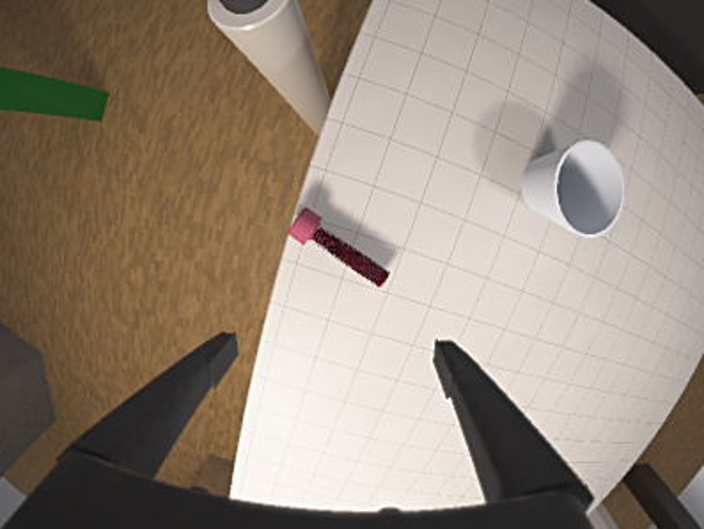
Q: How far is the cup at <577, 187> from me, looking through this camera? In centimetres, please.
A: 28.9 cm
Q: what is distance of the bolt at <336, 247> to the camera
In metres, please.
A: 0.310 m
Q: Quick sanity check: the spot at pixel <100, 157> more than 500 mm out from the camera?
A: yes
